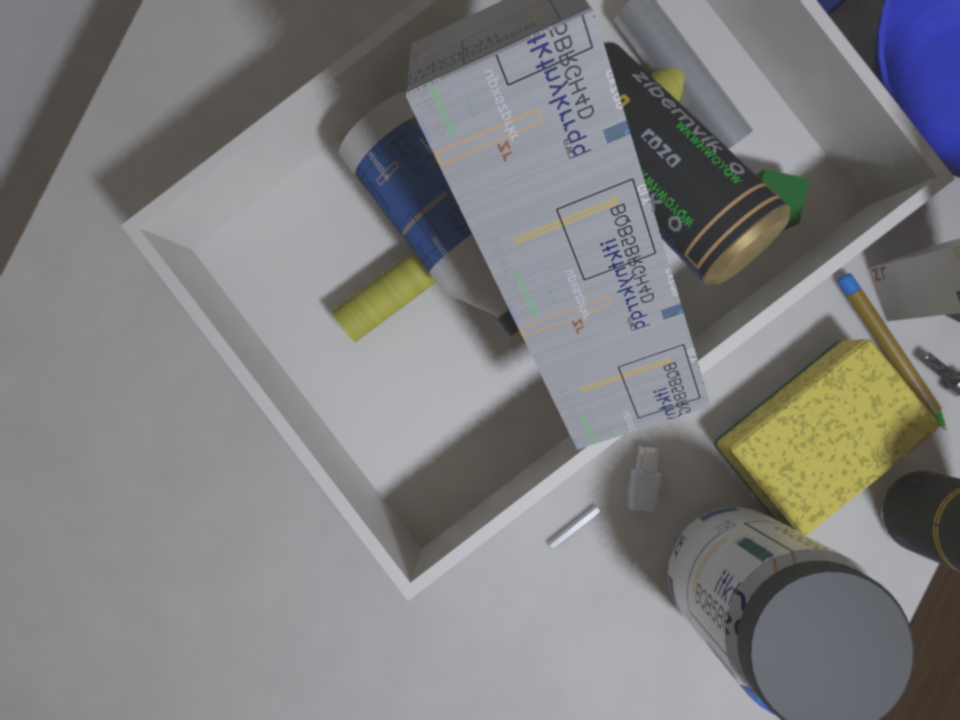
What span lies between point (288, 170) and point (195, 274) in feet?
0.294

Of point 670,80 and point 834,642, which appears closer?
point 834,642

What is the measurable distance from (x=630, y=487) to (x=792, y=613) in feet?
0.457

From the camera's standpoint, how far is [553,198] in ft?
0.922

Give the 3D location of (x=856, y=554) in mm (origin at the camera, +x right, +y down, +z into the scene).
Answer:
(246, 127, 462)

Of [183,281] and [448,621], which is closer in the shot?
[183,281]

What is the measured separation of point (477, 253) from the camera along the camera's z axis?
383mm

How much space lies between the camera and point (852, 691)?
0.329m

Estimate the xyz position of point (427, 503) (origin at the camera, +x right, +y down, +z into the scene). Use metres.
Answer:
(-0.034, 0.093, 0.460)

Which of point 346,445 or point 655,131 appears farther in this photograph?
point 346,445

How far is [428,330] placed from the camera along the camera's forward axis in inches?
18.14

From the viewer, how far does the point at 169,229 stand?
416 mm

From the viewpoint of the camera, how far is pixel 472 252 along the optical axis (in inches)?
15.08

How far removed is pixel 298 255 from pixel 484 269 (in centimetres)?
14.4

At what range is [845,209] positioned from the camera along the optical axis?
461 millimetres

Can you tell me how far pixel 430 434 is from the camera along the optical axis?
0.460 metres

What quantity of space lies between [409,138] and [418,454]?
19.7 cm

